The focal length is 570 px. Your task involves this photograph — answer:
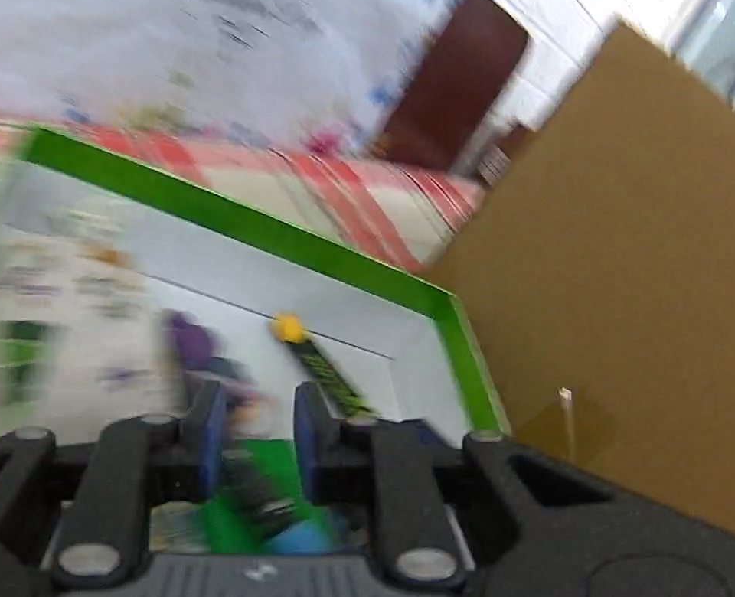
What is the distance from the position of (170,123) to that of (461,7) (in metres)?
0.336

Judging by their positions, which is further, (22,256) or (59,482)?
(22,256)

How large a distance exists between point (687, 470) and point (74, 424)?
0.289 meters

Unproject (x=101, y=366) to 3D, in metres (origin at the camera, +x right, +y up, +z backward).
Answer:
(-0.090, -0.024, -0.180)

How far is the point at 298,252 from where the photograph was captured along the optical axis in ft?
1.037

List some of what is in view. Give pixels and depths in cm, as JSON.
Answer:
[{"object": "cardboard panel", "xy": [678, 259], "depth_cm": 27.4}, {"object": "green-rimmed tray", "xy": [242, 213], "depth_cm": 29.2}]

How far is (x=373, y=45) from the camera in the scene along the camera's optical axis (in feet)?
1.701

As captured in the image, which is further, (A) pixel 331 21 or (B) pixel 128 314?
(A) pixel 331 21

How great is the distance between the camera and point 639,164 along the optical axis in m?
0.290

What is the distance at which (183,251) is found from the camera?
0.965ft

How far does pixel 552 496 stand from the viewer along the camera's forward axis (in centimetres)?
8.5

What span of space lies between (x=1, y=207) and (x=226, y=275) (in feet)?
0.426

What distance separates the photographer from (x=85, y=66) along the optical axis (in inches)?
13.84

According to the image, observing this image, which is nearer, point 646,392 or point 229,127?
point 646,392

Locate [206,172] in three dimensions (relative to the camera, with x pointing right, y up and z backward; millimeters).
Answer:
(-124, 98, -425)

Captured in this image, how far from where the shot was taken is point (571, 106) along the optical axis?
320 mm

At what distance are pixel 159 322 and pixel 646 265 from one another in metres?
0.248

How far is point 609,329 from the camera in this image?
30.2cm
